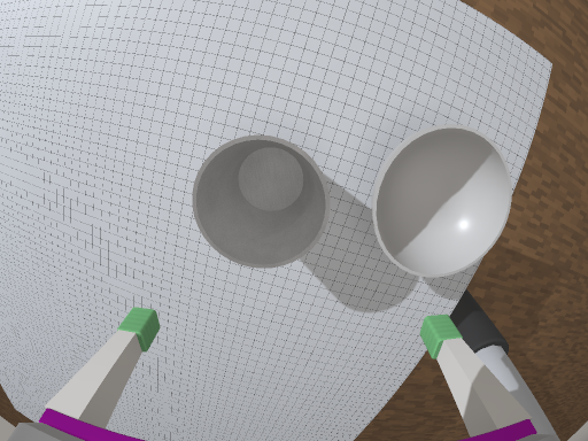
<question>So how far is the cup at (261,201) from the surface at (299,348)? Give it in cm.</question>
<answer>Just about 18.5 centimeters.</answer>
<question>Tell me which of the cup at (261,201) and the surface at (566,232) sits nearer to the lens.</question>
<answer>That's the cup at (261,201).</answer>
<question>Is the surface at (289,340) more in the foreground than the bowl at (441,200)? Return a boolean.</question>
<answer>False</answer>
